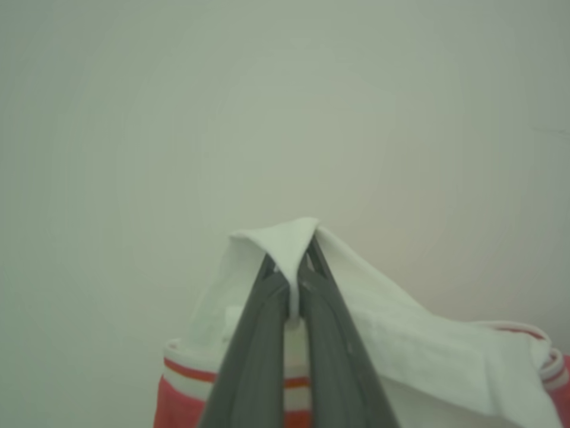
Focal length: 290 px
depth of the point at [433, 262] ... 0.262 m
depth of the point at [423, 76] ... 0.279 m
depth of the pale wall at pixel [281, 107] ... 0.249 m
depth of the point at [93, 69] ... 0.244 m
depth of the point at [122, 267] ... 0.202 m
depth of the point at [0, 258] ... 0.185 m
